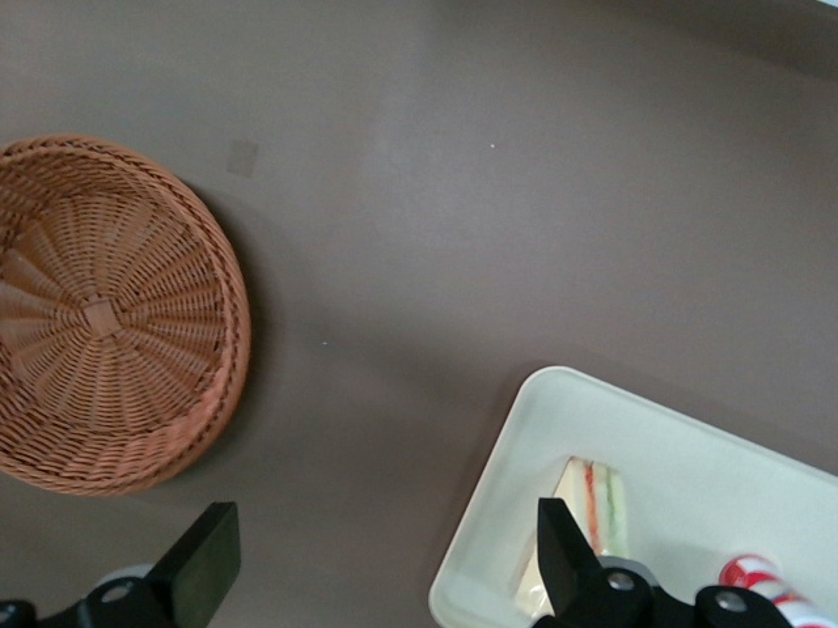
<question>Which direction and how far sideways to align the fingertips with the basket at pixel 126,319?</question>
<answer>25.1 centimetres left</answer>
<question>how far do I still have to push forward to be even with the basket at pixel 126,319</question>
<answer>29.4 centimetres</answer>
